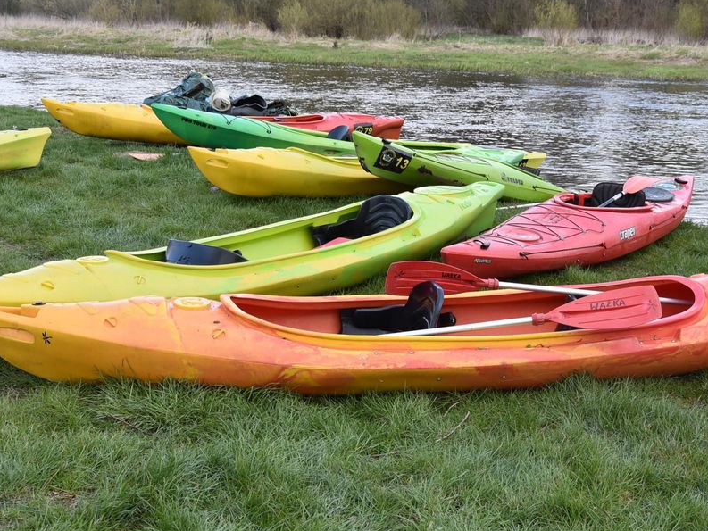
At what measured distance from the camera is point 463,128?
11.7 metres

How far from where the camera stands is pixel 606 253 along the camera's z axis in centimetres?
480

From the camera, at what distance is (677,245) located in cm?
530

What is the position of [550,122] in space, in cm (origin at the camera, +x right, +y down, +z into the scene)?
(356, -258, 1274)

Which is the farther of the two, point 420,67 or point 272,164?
point 420,67

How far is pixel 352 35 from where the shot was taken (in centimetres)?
3080

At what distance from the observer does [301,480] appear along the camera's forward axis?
7.47 feet

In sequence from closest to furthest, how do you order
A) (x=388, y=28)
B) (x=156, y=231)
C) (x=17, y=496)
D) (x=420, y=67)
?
(x=17, y=496), (x=156, y=231), (x=420, y=67), (x=388, y=28)

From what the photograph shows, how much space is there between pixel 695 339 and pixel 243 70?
741 inches

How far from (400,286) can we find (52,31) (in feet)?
106

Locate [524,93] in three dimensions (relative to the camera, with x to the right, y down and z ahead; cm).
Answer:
(411, -414, 1699)

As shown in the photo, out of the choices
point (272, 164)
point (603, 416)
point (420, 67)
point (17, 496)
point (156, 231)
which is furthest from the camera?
point (420, 67)

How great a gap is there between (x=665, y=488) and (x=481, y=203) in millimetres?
3236

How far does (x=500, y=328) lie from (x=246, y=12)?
35.2 metres

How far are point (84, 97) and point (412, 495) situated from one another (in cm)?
1238

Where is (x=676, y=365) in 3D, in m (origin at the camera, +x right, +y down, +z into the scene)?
(1.45, 0.45, 3.11)

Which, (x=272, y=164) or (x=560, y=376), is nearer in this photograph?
(x=560, y=376)

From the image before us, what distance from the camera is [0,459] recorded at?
90.5 inches

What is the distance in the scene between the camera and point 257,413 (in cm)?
270

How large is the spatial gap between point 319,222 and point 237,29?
90.2 ft

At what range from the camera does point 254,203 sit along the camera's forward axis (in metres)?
6.07

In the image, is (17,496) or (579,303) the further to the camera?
(579,303)

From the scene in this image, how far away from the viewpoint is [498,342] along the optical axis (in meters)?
2.99
